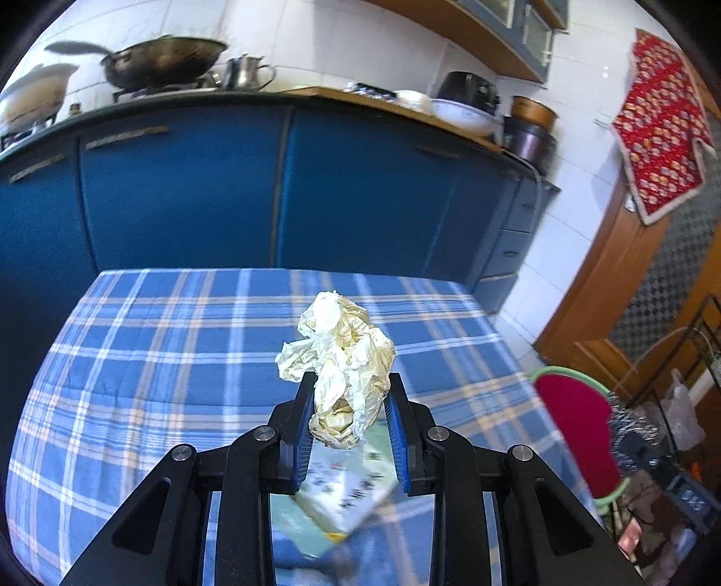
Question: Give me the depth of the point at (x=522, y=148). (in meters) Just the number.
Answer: 0.841

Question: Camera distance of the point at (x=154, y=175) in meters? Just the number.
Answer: 0.333

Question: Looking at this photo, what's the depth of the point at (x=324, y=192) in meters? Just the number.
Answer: 0.523

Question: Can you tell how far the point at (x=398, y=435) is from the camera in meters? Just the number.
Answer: 0.079

